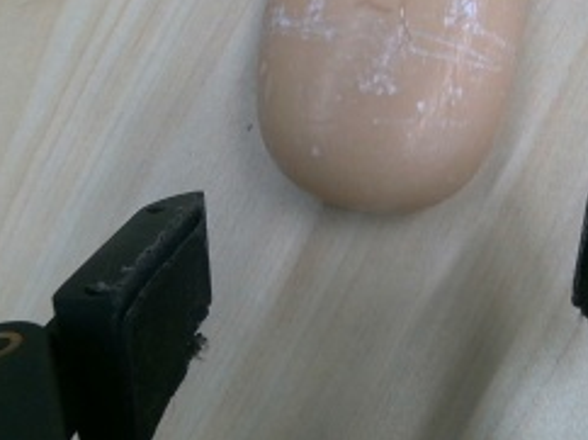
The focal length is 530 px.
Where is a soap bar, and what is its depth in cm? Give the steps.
Location: (392, 47)
Edges: (261, 57), (513, 57)
Apparent span = 513 - 261 = 252 px
Physical span ≈ 5.5 cm
Distance from the camera = focal length · physical span / apparent span = 530 · 5.5 / 252 = 11.6 cm
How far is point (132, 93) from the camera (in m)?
0.14
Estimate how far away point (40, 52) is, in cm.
14.6
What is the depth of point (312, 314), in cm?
13.1
